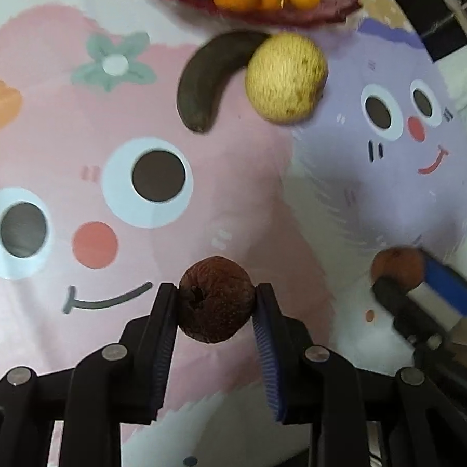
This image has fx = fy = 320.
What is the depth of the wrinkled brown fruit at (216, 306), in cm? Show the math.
Real size ~ 3.3 cm
Endpoints: (216, 255), (216, 343)
Size in pixels = 343 - 255 = 88 px
Depth = focal length * real size / size in pixels = 320 * 3.3 / 88 = 12.0 cm
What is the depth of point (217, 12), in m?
0.194
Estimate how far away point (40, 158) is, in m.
0.217
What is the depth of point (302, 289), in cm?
25.5
